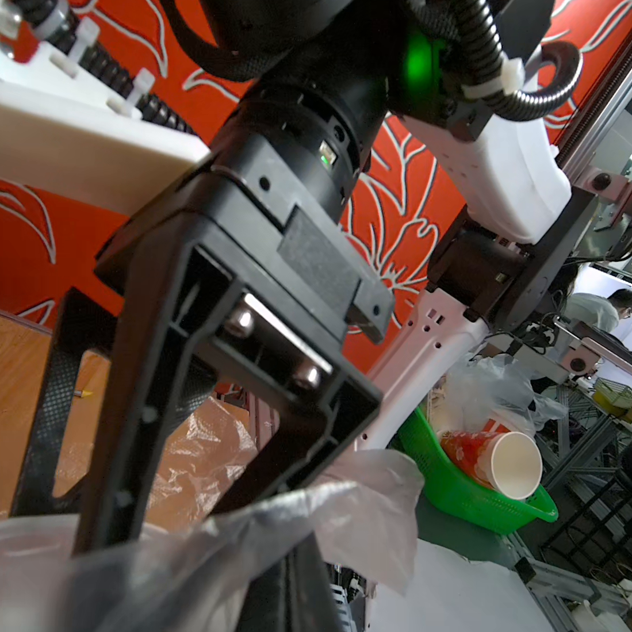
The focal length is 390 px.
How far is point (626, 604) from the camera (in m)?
0.63
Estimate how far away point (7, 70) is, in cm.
8.2
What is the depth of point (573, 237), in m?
0.35
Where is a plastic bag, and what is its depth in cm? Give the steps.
Position in the image: (483, 390)
Edges: (497, 420), (498, 354)
Size in pixels = √((498 - 497)² + (420 - 354)²) = 66 px
Actual size ≈ 11.8 cm
Depth = focal length × actual size / size in pixels = 390 × 11.8 / 66 = 69.7 cm
